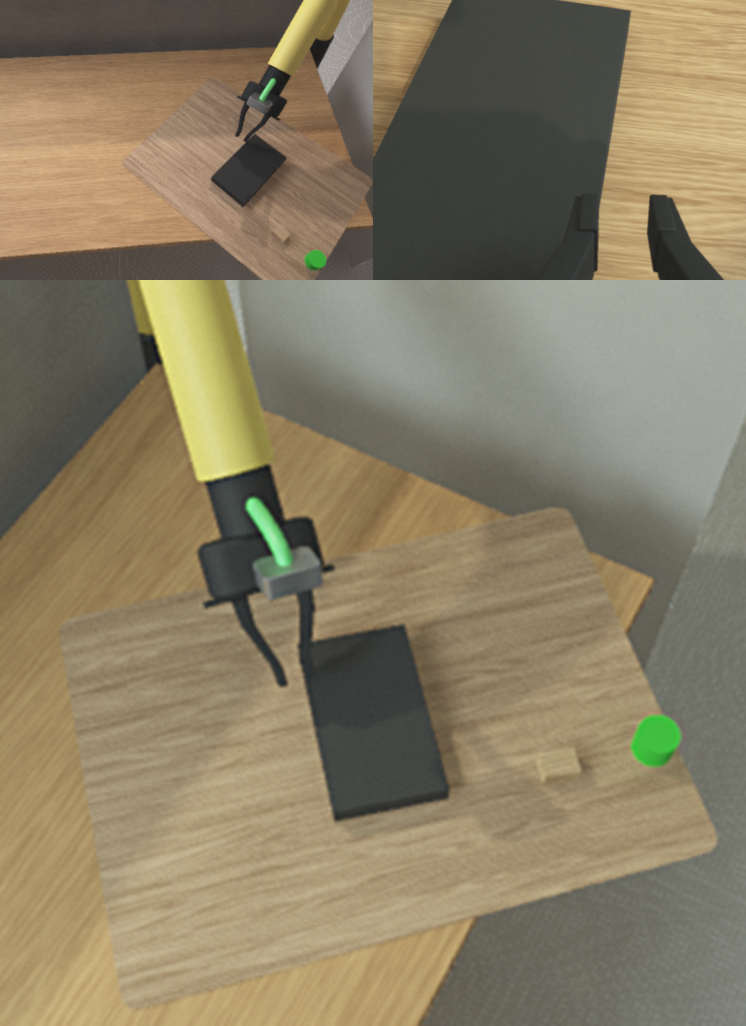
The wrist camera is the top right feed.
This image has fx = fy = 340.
How big a vertical shift, in the gripper frame, aims the gripper at the box? Tell me briefly.
Estimate: 0.3 inches up.
What is the forward (approach-axis) distance from the jaw tips to the box? Tell me briefly.
2.1 inches in the pointing direction.
